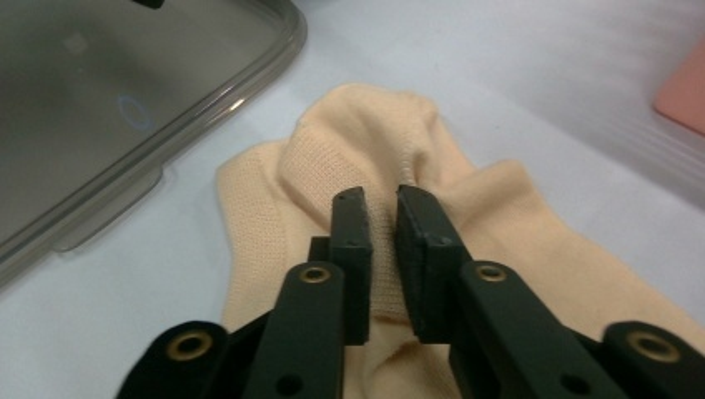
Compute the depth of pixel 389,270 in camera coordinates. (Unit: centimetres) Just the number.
8.9
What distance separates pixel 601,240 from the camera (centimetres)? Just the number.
11.2
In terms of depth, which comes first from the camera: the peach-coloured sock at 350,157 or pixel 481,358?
pixel 481,358
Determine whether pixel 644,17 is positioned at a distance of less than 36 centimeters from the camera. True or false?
true
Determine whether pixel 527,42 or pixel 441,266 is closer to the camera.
pixel 441,266
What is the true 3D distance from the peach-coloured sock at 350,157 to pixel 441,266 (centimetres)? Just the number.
4.5
